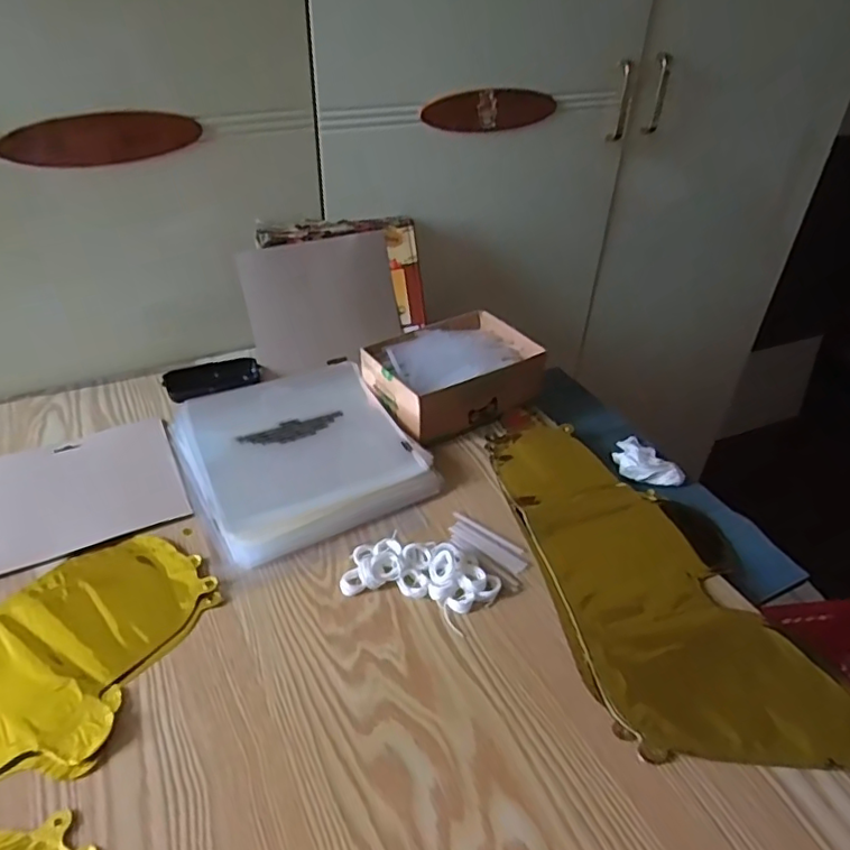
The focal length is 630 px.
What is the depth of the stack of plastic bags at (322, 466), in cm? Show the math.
Endpoints: (217, 534), (428, 452)
Real size ≈ 24.0 cm
Apparent size = √((428 - 217)² + (534 - 452)²) = 226 px
Distance = focal length × real size / apparent size = 630 × 24.0 / 226 = 66.9 cm
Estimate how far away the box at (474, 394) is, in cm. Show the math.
Endpoints: (386, 403), (544, 348)
Real size ≈ 19.5 cm
Apparent size = √((544 - 386)² + (403 - 348)²) = 167 px
Distance = focal length × real size / apparent size = 630 × 19.5 / 167 = 73.6 cm
